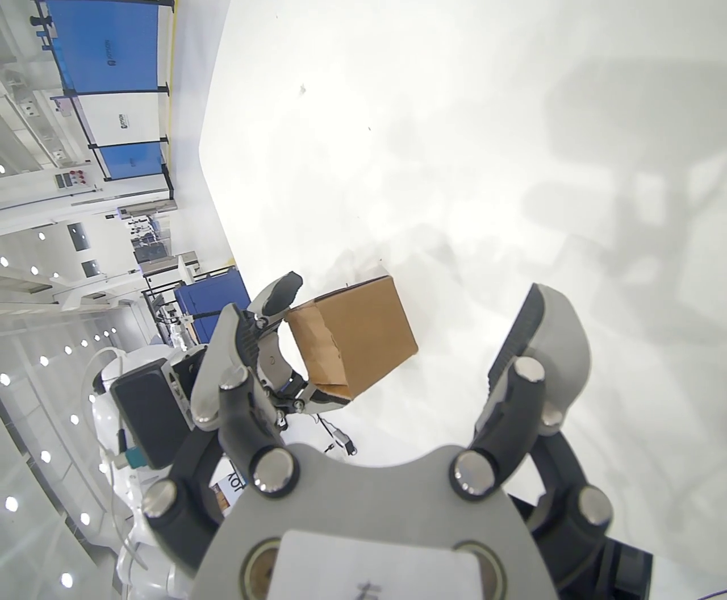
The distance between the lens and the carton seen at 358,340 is 0.229 m.
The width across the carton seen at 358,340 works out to 0.106 m.
